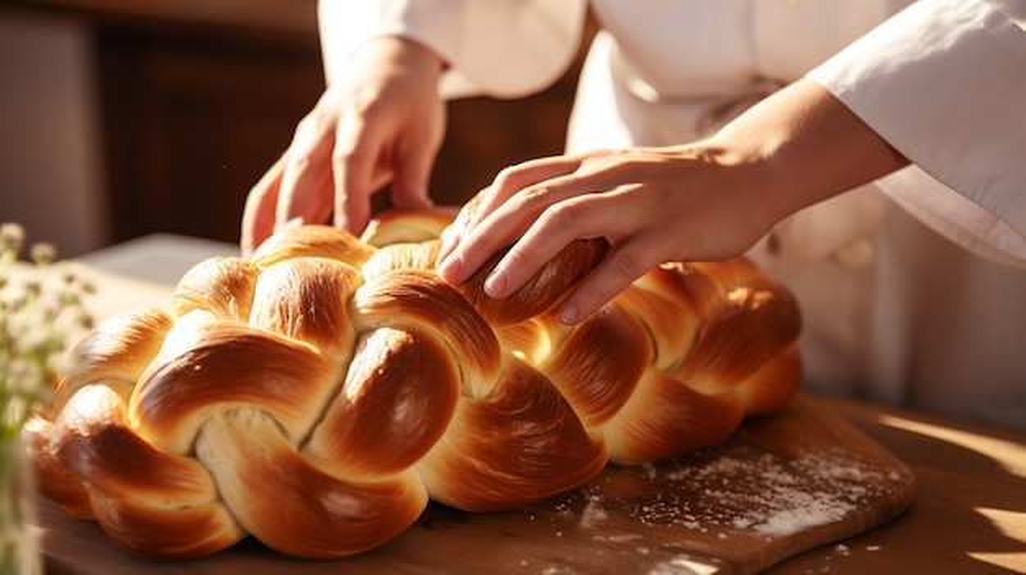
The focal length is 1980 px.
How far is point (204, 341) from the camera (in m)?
0.859
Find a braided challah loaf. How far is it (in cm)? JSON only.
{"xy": [394, 389], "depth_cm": 86.7}
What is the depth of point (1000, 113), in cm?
94.7
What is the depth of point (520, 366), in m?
0.925
